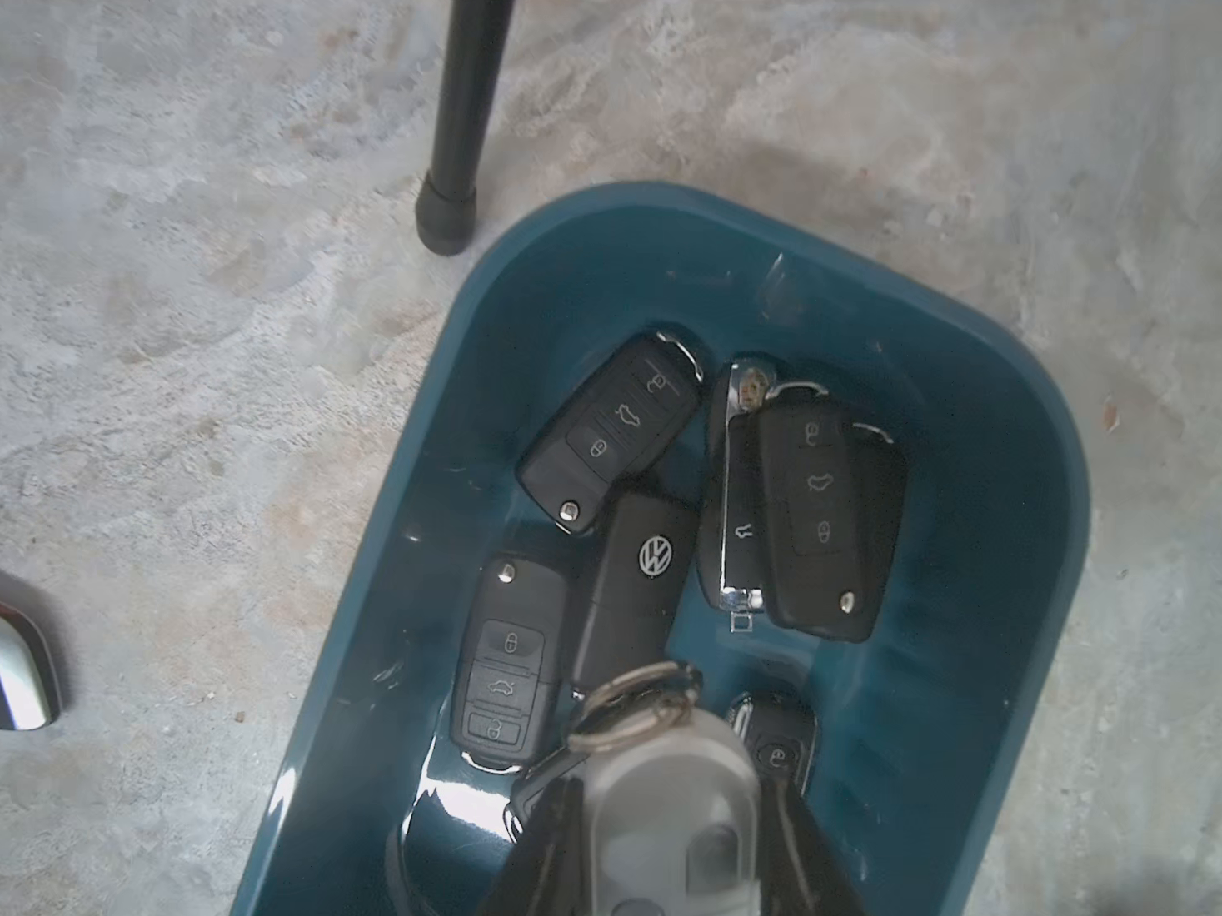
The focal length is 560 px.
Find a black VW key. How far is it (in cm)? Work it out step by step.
Location: (648, 545)
Endpoints: (587, 584), (675, 608)
Size in the image = √((675 - 587)² + (608 - 584)²) = 91 px
Actual size ≈ 3.1 cm
Distance = focal length · actual size / size in the image = 560 · 3.1 / 91 = 19.1 cm
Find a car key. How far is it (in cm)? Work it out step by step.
Location: (631, 406)
Endpoints: (538, 503), (688, 352)
Size in the image = √((688 - 538)² + (503 - 352)²) = 213 px
Actual size ≈ 7.0 cm
Distance = focal length · actual size / size in the image = 560 · 7.0 / 213 = 18.4 cm
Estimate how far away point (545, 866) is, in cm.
7.2
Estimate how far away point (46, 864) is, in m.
0.20
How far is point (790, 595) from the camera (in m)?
0.17
